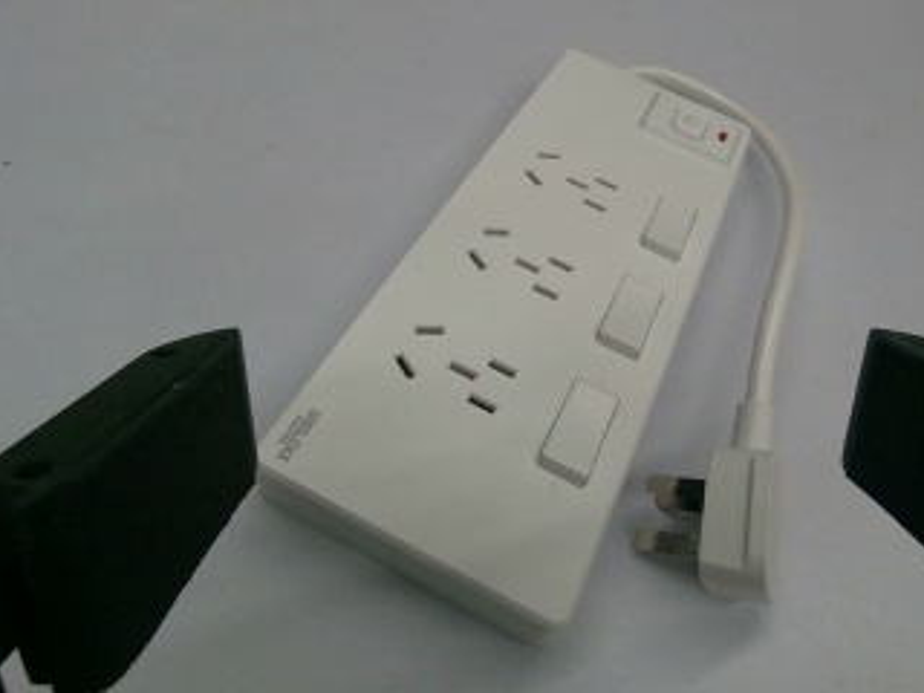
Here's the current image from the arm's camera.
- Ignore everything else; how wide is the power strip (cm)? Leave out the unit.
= 8.5
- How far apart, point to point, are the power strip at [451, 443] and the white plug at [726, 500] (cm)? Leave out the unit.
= 7.1
